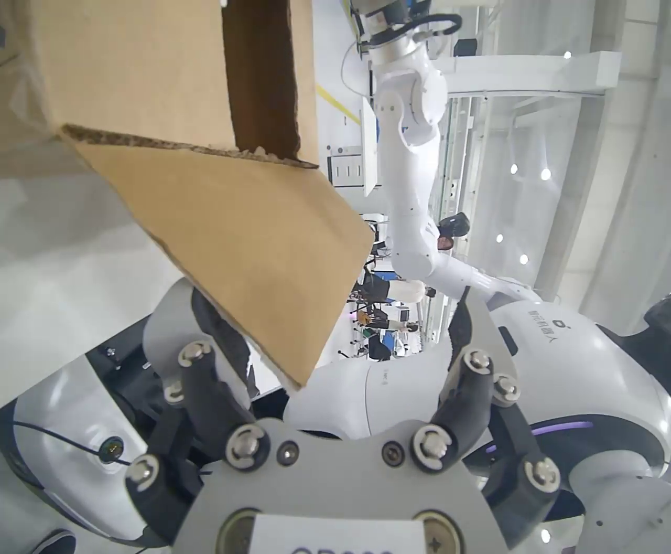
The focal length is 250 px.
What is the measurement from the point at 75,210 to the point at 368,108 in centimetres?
188.9

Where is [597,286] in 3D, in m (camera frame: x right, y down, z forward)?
(4.967, 0.180, 4.541)

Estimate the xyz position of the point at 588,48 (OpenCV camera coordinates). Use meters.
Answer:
(3.922, -3.634, 3.333)

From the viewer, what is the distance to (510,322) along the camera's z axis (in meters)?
0.419

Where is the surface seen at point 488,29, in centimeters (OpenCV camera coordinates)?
(300.1, -504.8, 463.2)

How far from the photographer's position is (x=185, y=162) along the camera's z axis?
128 millimetres

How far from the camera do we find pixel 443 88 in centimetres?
36.1

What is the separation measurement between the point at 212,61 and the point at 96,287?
0.725ft

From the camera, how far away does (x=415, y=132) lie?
0.373 metres

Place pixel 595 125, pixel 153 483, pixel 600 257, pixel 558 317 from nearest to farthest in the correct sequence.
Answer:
pixel 153 483 → pixel 558 317 → pixel 595 125 → pixel 600 257

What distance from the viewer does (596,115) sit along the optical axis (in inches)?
145.27

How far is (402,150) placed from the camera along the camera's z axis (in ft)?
1.234

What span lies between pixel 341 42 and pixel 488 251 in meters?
5.597

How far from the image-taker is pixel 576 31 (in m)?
3.447

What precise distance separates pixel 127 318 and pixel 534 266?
7285 millimetres

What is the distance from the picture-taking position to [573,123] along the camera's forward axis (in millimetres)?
4129

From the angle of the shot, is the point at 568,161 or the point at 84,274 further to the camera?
the point at 568,161

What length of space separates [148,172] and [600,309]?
674.3cm

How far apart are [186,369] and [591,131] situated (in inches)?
245.60

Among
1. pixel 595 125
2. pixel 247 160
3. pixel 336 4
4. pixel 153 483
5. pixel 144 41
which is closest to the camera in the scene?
pixel 153 483

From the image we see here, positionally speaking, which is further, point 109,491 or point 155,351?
point 109,491

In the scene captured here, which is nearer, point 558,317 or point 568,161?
point 558,317

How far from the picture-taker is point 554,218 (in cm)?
508.9
